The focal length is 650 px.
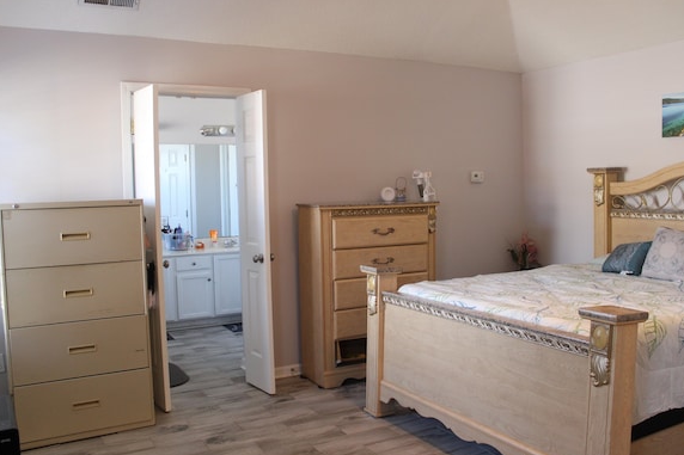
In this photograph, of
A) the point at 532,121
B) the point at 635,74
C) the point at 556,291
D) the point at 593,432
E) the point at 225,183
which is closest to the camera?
the point at 593,432

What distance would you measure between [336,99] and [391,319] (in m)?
1.91

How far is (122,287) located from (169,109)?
3.10 meters

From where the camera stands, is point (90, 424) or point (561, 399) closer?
point (561, 399)

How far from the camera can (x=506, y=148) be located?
564cm

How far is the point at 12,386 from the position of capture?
3460 mm

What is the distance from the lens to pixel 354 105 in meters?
4.93

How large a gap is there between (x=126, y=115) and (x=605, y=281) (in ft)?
10.2

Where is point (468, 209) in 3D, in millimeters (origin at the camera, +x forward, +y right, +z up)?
(5475, 1064, 151)

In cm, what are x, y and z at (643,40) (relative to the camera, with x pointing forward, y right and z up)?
(456, 213, 132)

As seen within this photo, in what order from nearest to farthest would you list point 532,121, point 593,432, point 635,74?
point 593,432 < point 635,74 < point 532,121

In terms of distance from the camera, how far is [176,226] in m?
6.66

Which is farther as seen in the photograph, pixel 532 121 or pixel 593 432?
pixel 532 121

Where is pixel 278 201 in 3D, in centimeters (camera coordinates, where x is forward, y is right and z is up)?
(467, -46, 19)

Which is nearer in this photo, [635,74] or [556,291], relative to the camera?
[556,291]

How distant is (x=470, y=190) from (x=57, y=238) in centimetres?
327

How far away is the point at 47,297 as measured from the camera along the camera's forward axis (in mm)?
3544

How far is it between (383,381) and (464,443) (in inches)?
23.1

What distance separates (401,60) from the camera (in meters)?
5.11

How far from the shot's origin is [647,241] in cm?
423

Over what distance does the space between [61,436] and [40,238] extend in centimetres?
109

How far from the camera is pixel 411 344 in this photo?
3520 mm

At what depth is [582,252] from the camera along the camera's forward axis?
5157 millimetres
